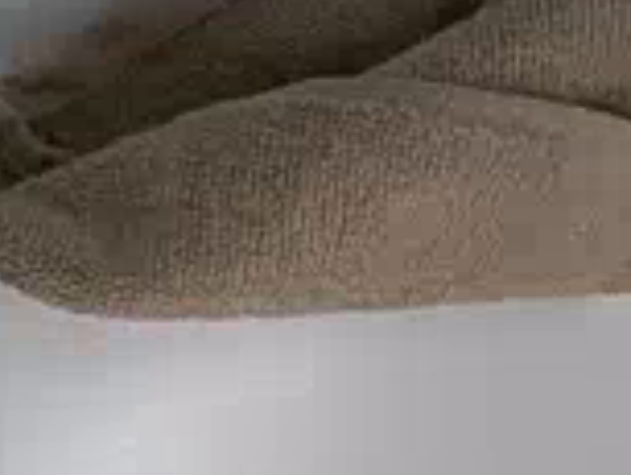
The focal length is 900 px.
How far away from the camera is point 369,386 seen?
288 mm

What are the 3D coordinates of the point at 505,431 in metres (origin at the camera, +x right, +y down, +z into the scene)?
(0.064, 0.066, 0.308)

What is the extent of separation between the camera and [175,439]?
0.925 ft

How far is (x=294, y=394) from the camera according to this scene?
28.4 centimetres

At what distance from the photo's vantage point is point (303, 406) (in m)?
0.29

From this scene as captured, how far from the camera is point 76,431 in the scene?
0.27 metres

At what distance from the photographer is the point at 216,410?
0.921 ft

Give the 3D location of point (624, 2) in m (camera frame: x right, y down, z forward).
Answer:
(0.081, -0.062, 0.240)

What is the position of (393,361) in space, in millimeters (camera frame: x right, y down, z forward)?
(24, 39, 286)

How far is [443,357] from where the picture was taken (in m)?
0.29

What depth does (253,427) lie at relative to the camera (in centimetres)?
28.7

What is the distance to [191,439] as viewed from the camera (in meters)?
0.28
